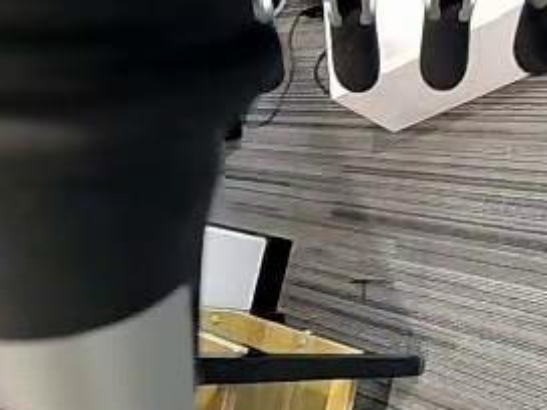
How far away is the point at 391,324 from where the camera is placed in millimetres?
788

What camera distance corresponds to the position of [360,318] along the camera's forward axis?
2.695 ft

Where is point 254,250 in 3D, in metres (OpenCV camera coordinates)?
(-0.026, 0.066, 0.915)

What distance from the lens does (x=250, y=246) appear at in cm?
91.5

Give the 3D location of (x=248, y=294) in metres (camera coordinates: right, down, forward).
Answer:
(-0.034, 0.127, 0.892)

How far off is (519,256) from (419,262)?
13.2 centimetres

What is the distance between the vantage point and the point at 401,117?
2.645ft

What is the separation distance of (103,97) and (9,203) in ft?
0.039

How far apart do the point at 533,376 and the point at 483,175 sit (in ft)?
0.779

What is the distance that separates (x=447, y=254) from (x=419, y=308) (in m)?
0.076

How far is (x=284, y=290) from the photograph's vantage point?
0.927 meters

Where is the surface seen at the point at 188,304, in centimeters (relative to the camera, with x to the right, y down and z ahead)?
(-0.9, 1.1, 7.0)

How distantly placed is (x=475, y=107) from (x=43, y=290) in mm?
768

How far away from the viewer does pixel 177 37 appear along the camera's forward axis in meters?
0.053

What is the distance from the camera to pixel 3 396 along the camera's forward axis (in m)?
0.065

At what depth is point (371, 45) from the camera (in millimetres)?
177

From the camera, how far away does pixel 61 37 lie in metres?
0.048

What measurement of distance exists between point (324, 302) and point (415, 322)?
0.148 m
